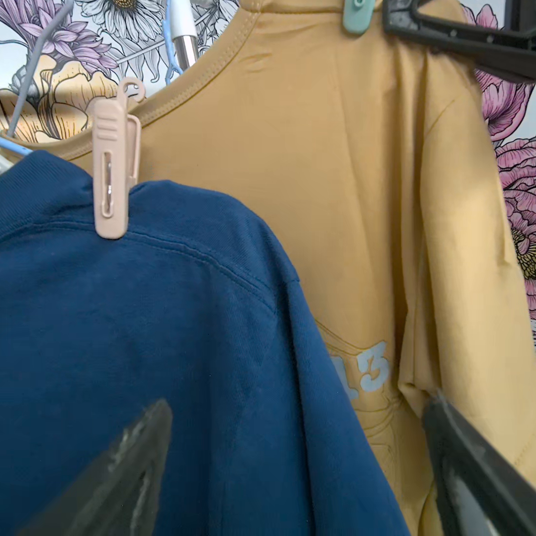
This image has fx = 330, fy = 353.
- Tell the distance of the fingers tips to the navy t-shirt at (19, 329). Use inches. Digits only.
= 6
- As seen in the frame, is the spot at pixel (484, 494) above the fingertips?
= no
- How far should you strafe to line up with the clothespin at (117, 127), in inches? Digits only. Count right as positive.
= -3
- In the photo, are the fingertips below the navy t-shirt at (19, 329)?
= yes
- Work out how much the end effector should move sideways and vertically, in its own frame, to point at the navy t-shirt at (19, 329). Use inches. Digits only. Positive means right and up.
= (-5, -1)
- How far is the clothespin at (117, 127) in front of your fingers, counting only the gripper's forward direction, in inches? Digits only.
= 3
